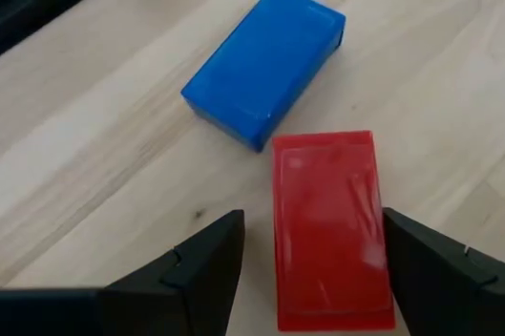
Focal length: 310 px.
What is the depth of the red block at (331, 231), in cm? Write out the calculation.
True size ≈ 3.3 cm
Edge pixels: (274, 235), (383, 229)
Size in the image = √((383 − 274)² + (235 − 229)²) = 109 px
Depth = focal length × true size ÷ size in the image = 310 × 3.3 ÷ 109 = 9.4 cm
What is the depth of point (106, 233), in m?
0.114
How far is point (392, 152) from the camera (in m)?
0.118
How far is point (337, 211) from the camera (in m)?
0.097
